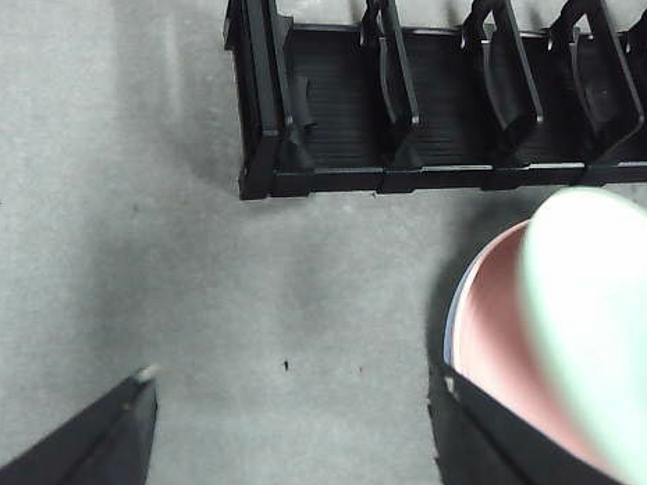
i need the depth for the point at [82, 111] -> 0.369 meters
If you measured straight from the point at [487, 280] to the point at [82, 111] with a ruler, what would you get? -> 0.260 meters
Give me the depth of the point at [489, 346]. -> 0.373 meters
